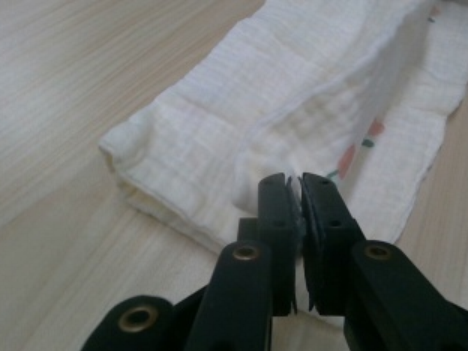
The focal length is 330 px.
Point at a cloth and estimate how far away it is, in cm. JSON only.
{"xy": [323, 93], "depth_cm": 16.6}
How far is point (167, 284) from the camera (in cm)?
12.4
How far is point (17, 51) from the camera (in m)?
0.192
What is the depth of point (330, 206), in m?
0.086
